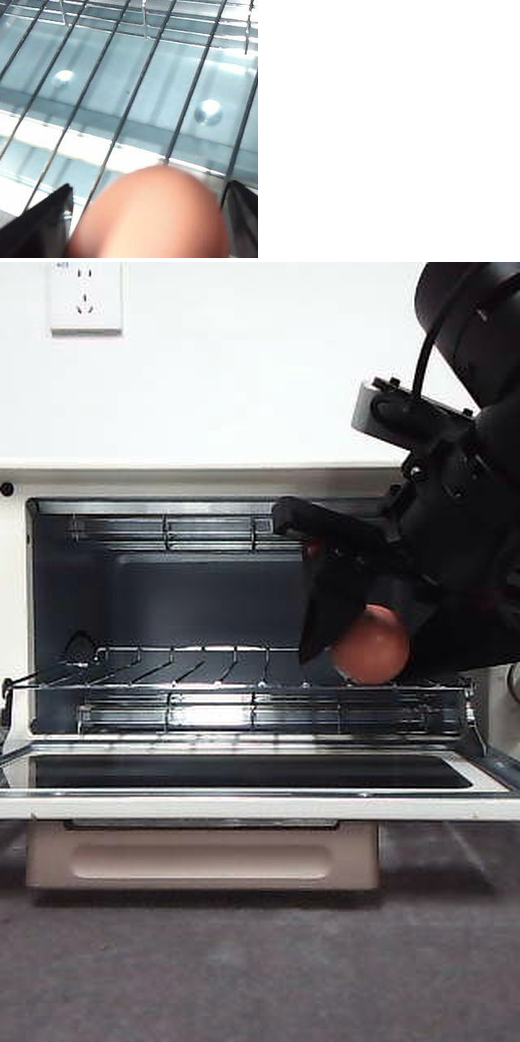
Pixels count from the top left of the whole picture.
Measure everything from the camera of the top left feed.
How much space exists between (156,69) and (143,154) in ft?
0.229

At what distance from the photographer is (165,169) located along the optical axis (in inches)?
4.40

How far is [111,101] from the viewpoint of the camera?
0.228 metres

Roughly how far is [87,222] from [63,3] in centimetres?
21.3

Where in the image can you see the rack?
(166, 160)

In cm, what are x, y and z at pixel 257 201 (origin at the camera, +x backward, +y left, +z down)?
(-10.5, -3.7, 2.1)

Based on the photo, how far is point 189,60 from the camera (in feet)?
0.755

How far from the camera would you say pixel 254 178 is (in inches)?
6.99

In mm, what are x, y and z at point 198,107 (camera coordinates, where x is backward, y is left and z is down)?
(-209, -41, -12)

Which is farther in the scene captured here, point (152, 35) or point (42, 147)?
point (152, 35)

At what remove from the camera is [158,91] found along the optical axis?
0.223 m

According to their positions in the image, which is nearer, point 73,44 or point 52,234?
point 52,234

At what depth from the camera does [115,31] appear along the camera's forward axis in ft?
0.769

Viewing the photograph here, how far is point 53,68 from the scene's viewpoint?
255 millimetres

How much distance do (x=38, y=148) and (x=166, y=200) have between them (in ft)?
0.454

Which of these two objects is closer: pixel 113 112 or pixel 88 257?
pixel 88 257

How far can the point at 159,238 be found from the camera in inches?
3.65

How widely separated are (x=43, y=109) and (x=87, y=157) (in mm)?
52
